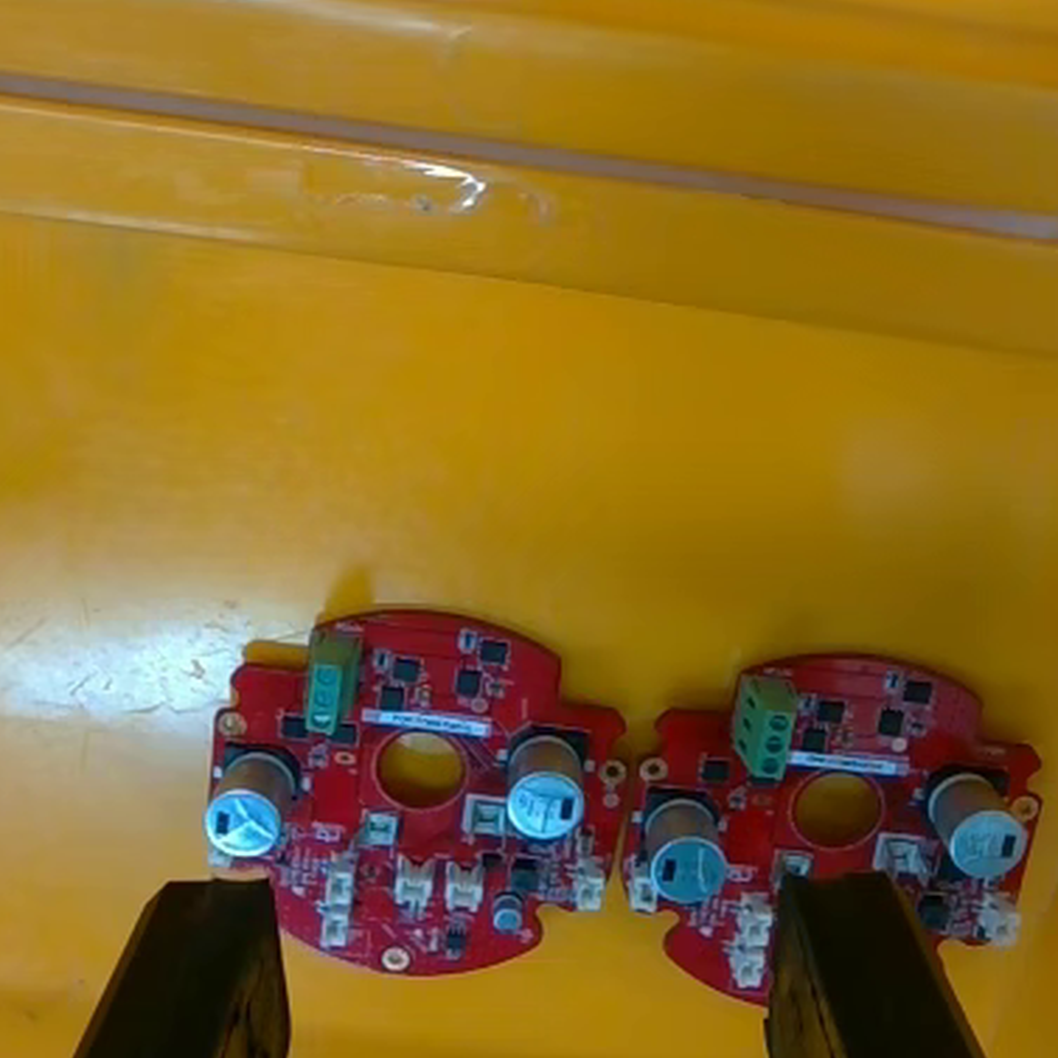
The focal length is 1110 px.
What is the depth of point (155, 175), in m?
0.136
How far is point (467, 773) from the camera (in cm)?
24.3
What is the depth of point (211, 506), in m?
0.227
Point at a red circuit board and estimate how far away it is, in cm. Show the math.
Pixel: (896, 733)
Opposite edges: (624, 869), (1037, 763)
Apparent span = sqrt((1037 - 624)**2 + (869 - 763)**2) = 426 px
Physical span ~ 9.5 cm
Distance from the camera = focal length * physical span / apparent span = 1110 * 9.5 / 426 = 24.8 cm
